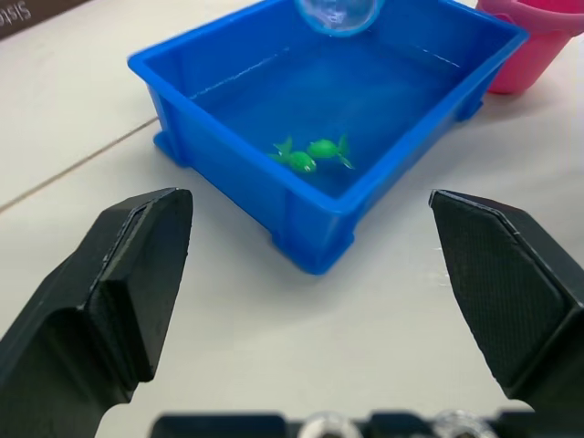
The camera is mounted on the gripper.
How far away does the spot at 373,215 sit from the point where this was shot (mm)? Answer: around 254 mm
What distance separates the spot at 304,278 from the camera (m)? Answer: around 0.226 m
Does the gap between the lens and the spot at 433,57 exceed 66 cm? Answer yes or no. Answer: no
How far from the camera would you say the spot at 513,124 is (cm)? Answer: around 32.9 cm
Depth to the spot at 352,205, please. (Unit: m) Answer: around 0.175 m
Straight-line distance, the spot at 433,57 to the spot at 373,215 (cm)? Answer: around 20.7 cm
